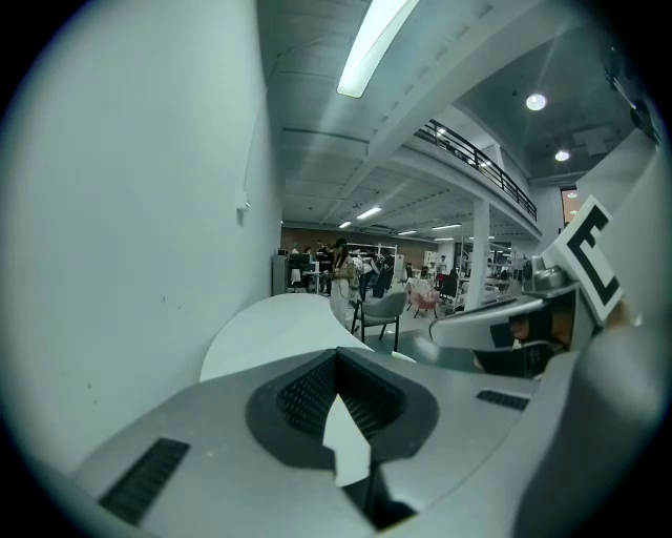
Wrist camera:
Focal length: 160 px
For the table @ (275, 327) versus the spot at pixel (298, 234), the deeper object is the spot at pixel (298, 234).
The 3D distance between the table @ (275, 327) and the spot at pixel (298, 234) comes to 183 in.
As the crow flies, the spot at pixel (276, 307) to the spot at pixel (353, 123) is 79 in.
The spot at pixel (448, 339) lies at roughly 5 in from the camera.
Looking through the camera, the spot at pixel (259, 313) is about 32 in away.
